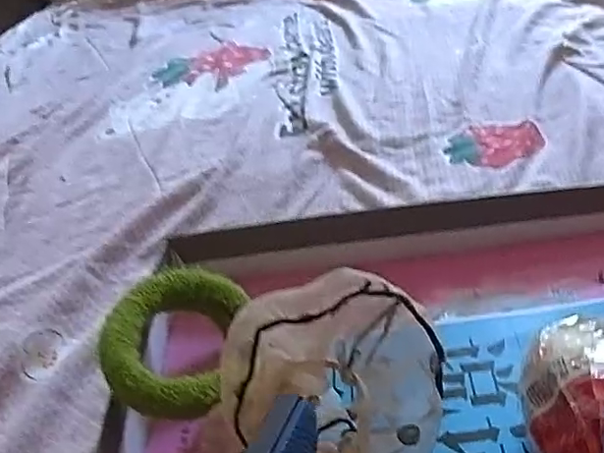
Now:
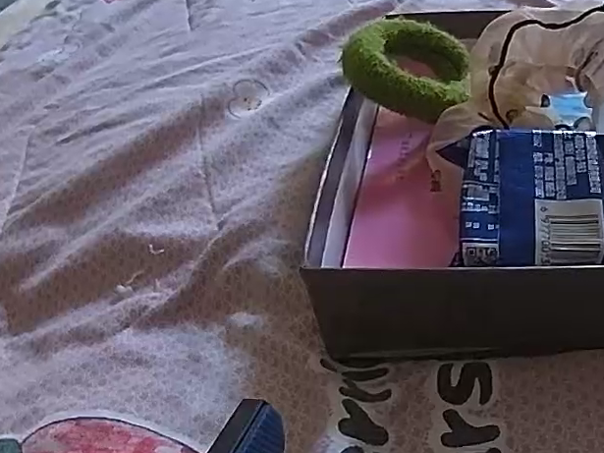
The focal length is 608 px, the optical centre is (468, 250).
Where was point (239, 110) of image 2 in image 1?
[35, 370]
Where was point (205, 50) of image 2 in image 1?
[11, 266]
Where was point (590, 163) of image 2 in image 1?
out of view
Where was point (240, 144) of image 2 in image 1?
[30, 433]
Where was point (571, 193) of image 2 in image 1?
out of view
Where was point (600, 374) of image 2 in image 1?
out of view
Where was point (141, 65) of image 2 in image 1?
out of view
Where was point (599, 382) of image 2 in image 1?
out of view
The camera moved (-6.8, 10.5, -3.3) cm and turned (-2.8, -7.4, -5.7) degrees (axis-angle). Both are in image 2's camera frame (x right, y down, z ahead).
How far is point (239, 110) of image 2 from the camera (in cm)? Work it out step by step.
Match in image 1: (35, 370)
Lens distortion: too large to triangulate
Estimated depth ≈ 30.6 cm
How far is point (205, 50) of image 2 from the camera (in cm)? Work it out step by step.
Match in image 1: (11, 266)
Lens distortion: too large to triangulate
Estimated depth ≈ 37.3 cm
